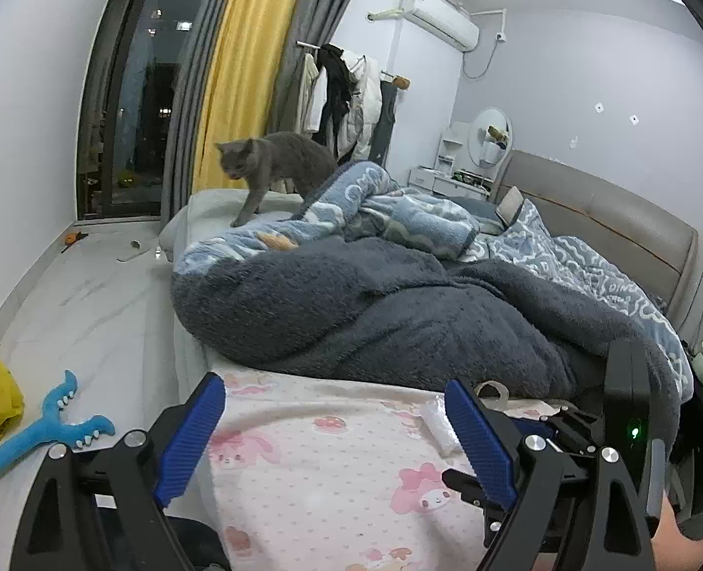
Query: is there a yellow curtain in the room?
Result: yes, a yellow curtain hangs between grey ones near the glass door.
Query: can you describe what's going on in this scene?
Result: it's a bedroom with a messy bed covered in a dark grey fuzzy blanket and a blue-and-white patterned quilt, and a cat is standing on it. clothes hang on a rack by the curtains, and a round mirror sits near the headboard. two black gripper fingers with blue pads show at the bottom of the view.
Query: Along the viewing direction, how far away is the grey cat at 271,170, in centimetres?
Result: About 79.1 cm.
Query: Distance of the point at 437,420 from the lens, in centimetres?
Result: About 27.0 cm.
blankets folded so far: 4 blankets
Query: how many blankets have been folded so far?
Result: 4 blankets so far
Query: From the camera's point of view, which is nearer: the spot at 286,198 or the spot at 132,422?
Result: The spot at 132,422.
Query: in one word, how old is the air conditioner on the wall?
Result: can't tell
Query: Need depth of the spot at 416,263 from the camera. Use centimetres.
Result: About 52.6 cm.
